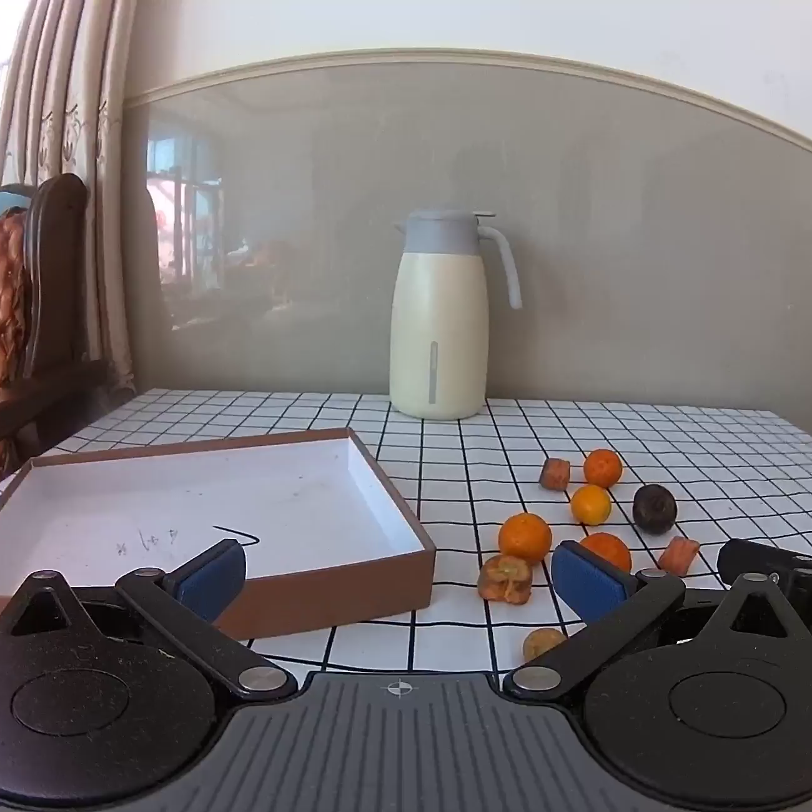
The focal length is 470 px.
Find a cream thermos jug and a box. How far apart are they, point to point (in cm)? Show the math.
Cream thermos jug: pixel (440, 294), depth ≈ 56.0 cm
Box: pixel (343, 551), depth ≈ 34.0 cm
Gap in the image plane ≈ 27.4 cm
Depth gap = 56.0 − 34.0 = 22.0 cm
Distance = √(gap in the image plane² + depth gap²) = √(27.4² + 22.0²) = 35.1 cm
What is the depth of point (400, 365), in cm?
61.0
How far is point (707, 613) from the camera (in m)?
0.077
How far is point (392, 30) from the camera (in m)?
0.552
